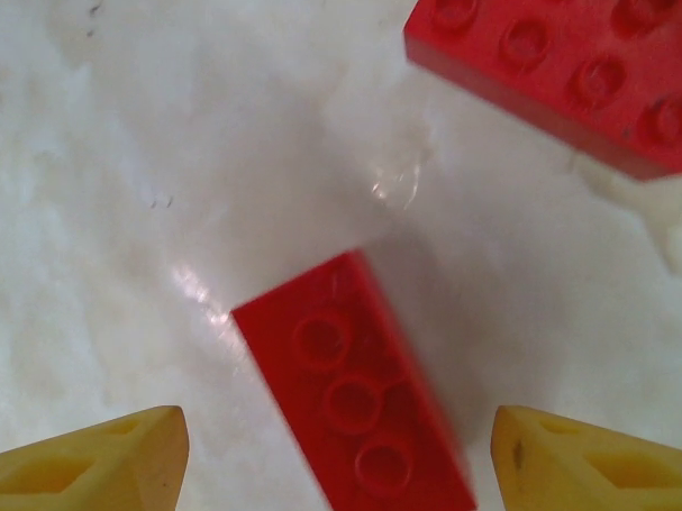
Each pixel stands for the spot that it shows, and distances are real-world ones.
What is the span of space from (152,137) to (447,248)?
89 millimetres

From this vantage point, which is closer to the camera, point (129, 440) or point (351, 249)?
point (129, 440)

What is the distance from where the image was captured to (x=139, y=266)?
0.131 metres

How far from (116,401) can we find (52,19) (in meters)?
0.117

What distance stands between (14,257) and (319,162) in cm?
10.4

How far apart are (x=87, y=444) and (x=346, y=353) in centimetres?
5.1

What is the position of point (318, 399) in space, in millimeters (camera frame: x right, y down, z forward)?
(-5, 33, 100)

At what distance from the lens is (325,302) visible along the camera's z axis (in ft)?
0.324

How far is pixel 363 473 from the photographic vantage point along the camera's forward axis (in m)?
0.099

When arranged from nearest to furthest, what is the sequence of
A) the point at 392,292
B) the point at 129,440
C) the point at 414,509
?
the point at 129,440
the point at 414,509
the point at 392,292

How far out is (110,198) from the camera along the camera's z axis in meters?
0.131

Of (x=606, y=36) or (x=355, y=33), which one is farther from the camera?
(x=355, y=33)

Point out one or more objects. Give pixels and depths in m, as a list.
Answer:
- bigger red lego (562, 55): 0.088 m
- small red three-stud lego (354, 404): 0.099 m

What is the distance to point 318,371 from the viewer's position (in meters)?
0.100

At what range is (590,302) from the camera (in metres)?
0.108

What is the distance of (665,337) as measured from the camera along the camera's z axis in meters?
0.106

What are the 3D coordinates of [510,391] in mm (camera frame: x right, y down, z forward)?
(44, 35, 114)

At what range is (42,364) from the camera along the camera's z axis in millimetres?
140
